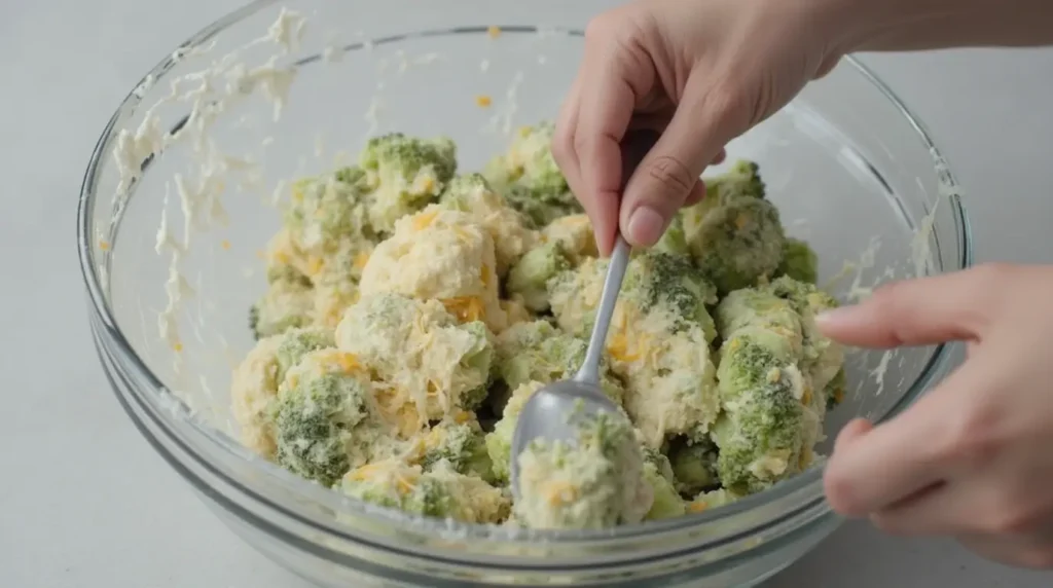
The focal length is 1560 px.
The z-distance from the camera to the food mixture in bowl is 597 millimeters.
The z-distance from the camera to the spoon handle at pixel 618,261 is 558 millimeters.
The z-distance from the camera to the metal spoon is 523 millimeters.
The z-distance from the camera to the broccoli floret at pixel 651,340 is 561 millimeters.
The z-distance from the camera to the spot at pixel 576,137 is 571 millimeters.
